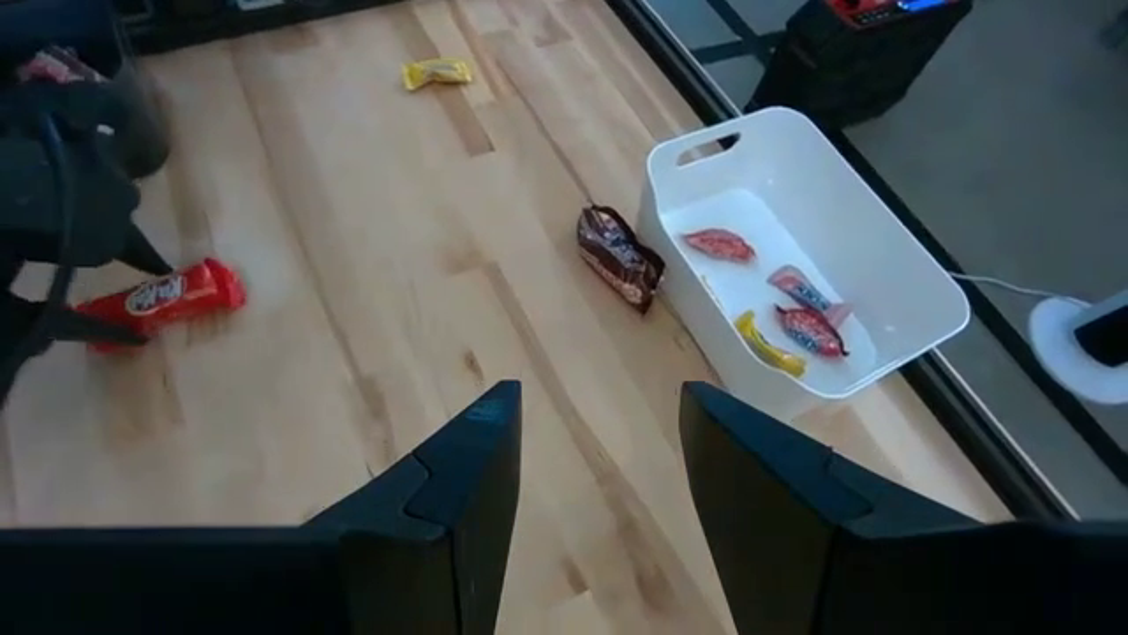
Prompt: Is the brown bar located at (617,256)'s width under 25mm?
A. Yes
B. No
Response: B

Prompt: How far is the white bin located at (820,265) from me, looking through this camera?
A. 437mm
B. 298mm
Response: A

Prompt: How far off is the white bin located at (820,265) from the yellow candy located at (437,73)?
A. 77mm
B. 742mm
C. 164mm
D. 349mm
Response: D

